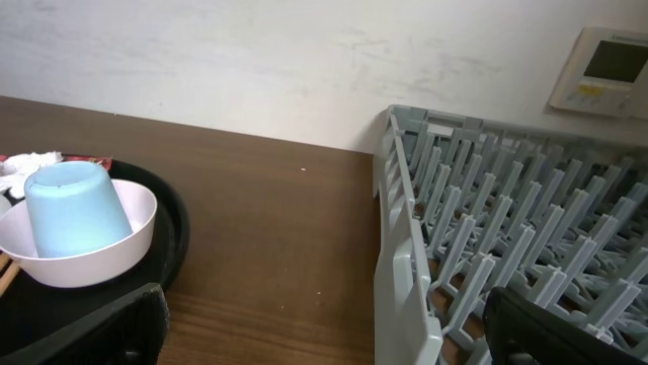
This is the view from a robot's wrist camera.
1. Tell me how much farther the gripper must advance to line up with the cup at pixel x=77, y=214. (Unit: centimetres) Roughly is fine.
16cm
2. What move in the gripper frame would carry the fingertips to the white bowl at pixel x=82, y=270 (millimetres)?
left 199mm, down 108mm, forward 142mm
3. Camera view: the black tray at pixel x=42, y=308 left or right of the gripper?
left
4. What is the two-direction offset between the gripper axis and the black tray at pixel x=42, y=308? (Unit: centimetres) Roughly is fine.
left 23cm, down 13cm
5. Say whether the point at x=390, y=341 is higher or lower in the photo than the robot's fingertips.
lower
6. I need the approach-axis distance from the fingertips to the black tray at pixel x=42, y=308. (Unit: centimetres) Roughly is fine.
12cm
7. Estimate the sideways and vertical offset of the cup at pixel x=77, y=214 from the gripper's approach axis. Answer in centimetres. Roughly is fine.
left 20cm, down 6cm
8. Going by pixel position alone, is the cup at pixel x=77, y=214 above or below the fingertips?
above
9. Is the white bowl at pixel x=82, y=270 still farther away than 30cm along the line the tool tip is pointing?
no
